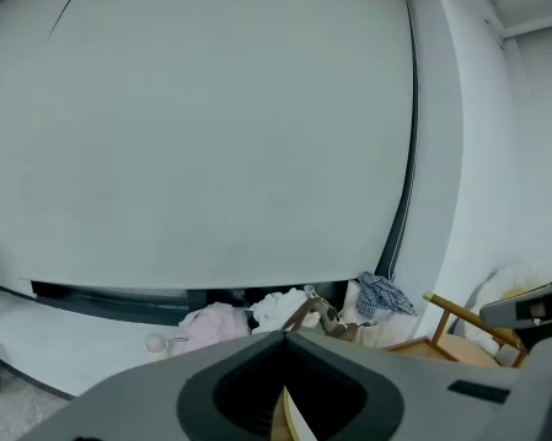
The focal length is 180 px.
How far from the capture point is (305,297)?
2.156 ft

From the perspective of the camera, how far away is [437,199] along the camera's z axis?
2.064 feet

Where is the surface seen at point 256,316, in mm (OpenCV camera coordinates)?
(-73, 345, 613)

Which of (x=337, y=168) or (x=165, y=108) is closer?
(x=165, y=108)

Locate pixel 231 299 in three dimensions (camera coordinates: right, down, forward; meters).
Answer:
(-0.221, 0.385, 0.851)

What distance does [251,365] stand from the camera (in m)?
0.067

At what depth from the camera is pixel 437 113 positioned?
622mm

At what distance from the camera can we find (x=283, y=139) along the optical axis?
59.9 cm

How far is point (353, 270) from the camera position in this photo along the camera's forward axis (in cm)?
82.0

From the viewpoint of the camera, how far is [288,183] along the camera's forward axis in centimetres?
63.5

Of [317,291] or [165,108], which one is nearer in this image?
[165,108]

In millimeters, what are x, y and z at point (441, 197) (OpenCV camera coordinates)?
(673, -113, 606)

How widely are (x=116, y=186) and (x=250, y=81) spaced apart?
1.739 ft

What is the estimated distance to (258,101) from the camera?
0.553 meters

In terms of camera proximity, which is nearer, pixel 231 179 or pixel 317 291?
pixel 231 179

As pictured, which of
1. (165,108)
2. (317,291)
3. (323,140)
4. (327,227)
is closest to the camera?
(165,108)

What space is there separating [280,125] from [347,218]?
43.6 centimetres

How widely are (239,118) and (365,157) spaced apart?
50.2 centimetres

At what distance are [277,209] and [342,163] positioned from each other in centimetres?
30.6

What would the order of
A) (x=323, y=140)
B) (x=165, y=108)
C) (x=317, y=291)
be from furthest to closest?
(x=317, y=291)
(x=323, y=140)
(x=165, y=108)

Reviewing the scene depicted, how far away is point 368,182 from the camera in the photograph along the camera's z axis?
728mm

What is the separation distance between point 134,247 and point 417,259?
1.108 m

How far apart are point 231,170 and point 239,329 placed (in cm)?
56.9
